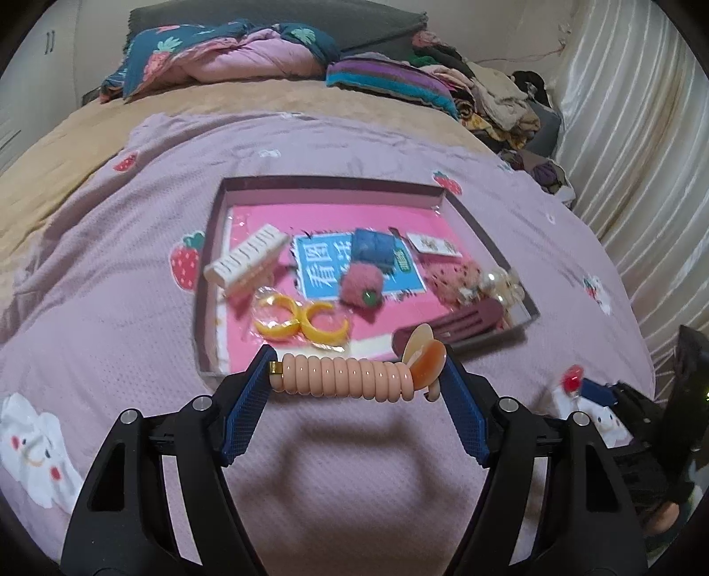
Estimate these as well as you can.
**Does the width of the pink pompom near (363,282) fall short of 0.02 m?
A. Yes
B. No**
B

**How should the pink pompom near (363,282) be displaced, using the camera's left/right, up/down and forward/back directions, so that it sits where the blue card near (321,254) is?
A. right by 0.039 m, then up by 0.027 m, then forward by 0.049 m
B. left by 0.039 m, then up by 0.027 m, then forward by 0.049 m
C. right by 0.039 m, then down by 0.027 m, then forward by 0.049 m
D. left by 0.039 m, then down by 0.027 m, then forward by 0.049 m**
B

